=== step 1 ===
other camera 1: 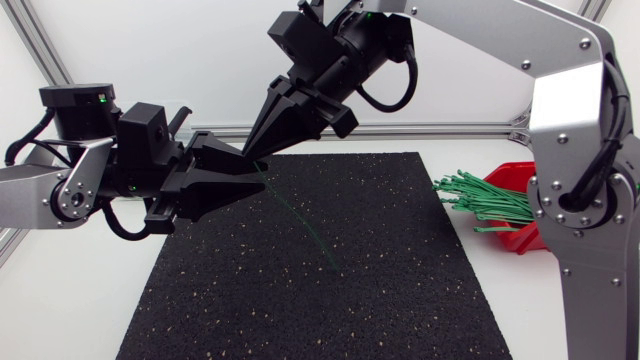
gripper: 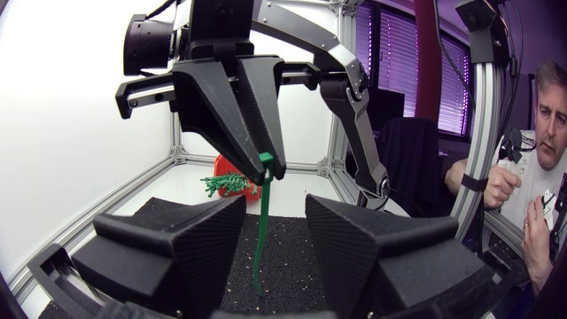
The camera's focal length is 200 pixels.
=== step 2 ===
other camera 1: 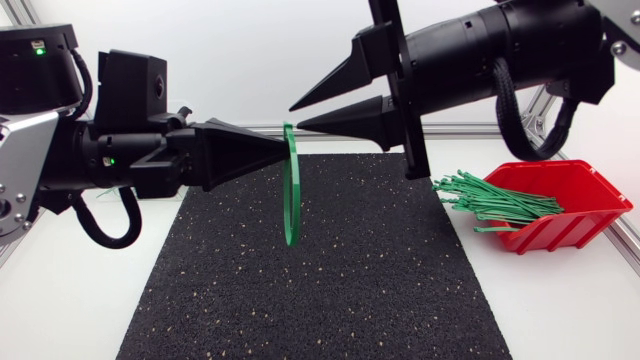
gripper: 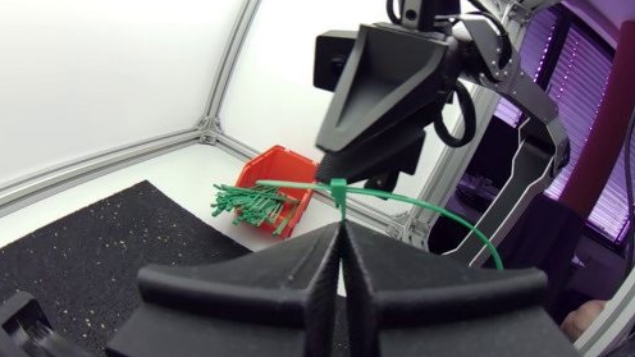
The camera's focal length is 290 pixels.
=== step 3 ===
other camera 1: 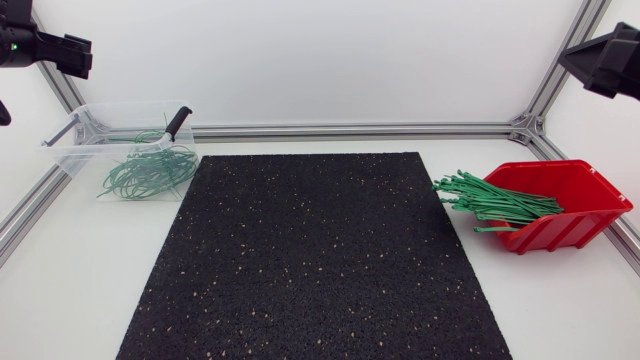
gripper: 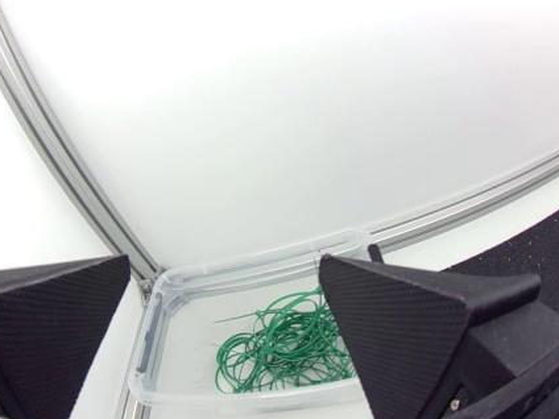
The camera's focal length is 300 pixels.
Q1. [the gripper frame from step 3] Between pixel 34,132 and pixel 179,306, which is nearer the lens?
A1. pixel 34,132

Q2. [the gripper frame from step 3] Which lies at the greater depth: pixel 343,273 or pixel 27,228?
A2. pixel 27,228

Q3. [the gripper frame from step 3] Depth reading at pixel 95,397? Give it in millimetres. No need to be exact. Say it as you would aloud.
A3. three hundred twenty-five millimetres

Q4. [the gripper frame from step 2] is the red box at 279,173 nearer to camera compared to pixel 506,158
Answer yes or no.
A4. yes

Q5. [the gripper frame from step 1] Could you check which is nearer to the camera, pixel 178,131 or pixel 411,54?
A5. pixel 178,131

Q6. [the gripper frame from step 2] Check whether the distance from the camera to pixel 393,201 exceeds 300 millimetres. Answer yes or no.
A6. yes

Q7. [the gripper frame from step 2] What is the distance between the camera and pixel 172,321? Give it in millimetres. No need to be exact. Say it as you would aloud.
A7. thirty-eight millimetres

